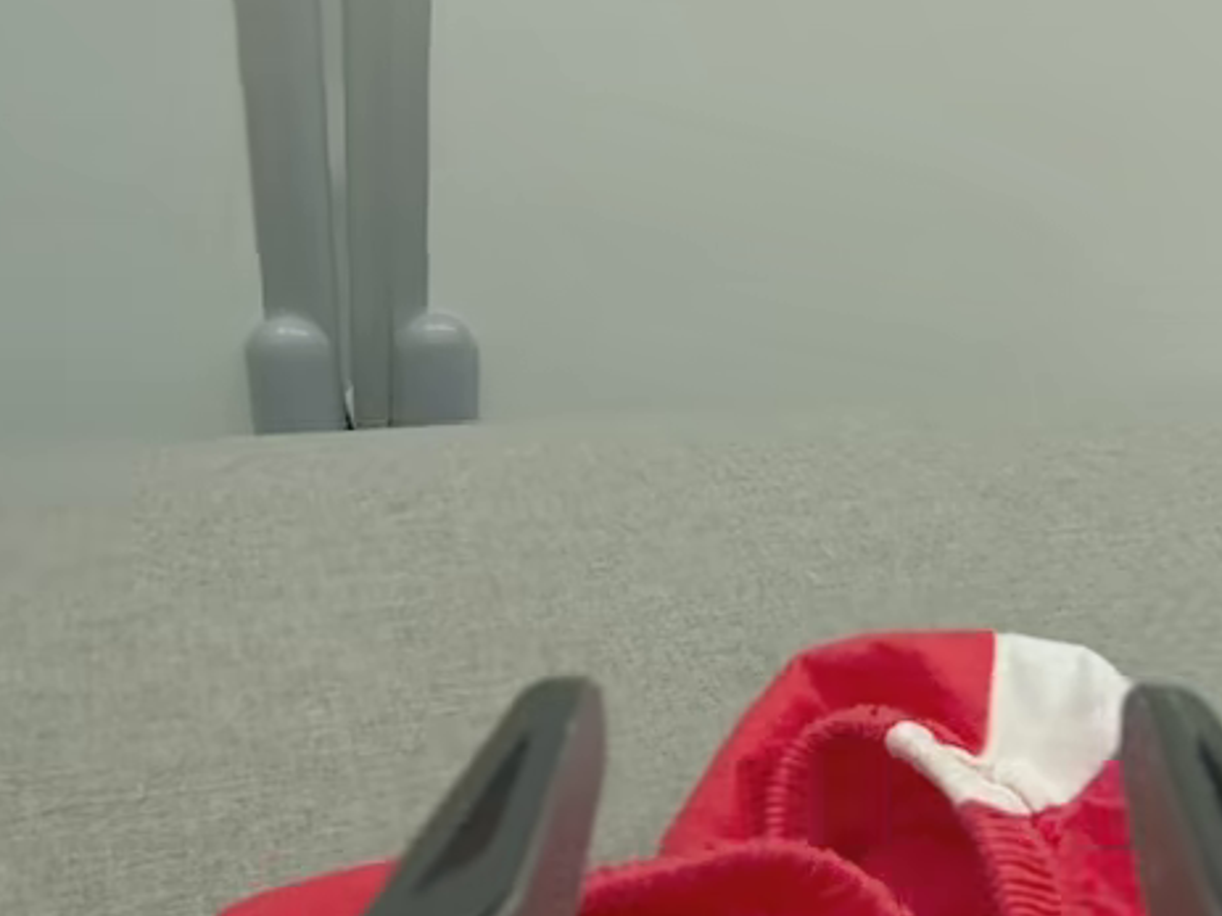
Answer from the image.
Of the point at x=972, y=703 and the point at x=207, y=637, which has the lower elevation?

The point at x=207, y=637

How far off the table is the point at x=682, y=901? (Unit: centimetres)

6.8 cm

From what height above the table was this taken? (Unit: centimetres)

21.6 cm

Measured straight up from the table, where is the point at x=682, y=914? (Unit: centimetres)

6.5 cm

